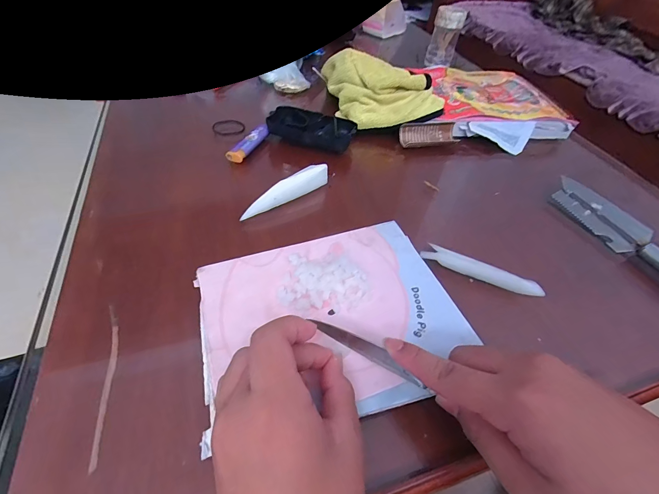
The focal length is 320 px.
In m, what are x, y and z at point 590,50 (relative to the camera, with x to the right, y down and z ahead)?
(0.845, -0.635, 1.043)

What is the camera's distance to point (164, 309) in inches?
10.30

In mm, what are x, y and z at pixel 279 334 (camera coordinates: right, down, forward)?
(-26, 46, 170)

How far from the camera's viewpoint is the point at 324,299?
257 mm

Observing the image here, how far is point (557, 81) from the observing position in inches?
36.12

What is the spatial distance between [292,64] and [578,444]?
0.555m

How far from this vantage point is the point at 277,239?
0.321 m

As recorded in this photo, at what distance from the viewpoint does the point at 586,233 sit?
0.354 metres

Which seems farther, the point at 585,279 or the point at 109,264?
the point at 585,279

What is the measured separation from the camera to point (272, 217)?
1.120 feet

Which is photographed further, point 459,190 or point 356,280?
point 459,190

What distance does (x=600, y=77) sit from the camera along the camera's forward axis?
33.85 inches

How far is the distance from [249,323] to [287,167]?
22.1 centimetres

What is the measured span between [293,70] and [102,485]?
535mm

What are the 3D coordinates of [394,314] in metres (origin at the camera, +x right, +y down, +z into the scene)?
(0.052, 0.054, 0.256)

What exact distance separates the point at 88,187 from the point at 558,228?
1.715ft

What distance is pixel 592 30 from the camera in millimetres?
1169

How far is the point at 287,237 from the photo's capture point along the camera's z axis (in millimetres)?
323

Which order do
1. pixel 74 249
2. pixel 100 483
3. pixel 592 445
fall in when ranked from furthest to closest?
pixel 74 249 → pixel 100 483 → pixel 592 445

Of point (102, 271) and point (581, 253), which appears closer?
point (102, 271)

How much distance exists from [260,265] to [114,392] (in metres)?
0.133

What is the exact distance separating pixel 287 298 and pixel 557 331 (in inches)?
9.12

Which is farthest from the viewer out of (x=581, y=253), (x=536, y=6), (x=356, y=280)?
(x=536, y=6)
